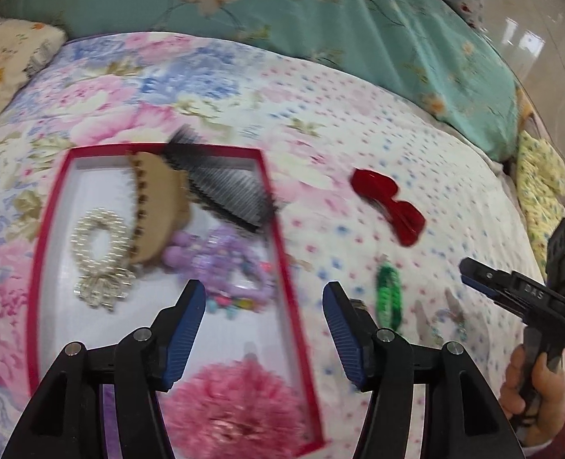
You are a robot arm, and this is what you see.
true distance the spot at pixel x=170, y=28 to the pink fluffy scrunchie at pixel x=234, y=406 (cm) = 53
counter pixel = counter not visible
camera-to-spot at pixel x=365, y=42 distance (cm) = 38
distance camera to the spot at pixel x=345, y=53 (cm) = 40
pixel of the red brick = no red brick in view
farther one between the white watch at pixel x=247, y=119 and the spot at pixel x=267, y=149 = not in frame
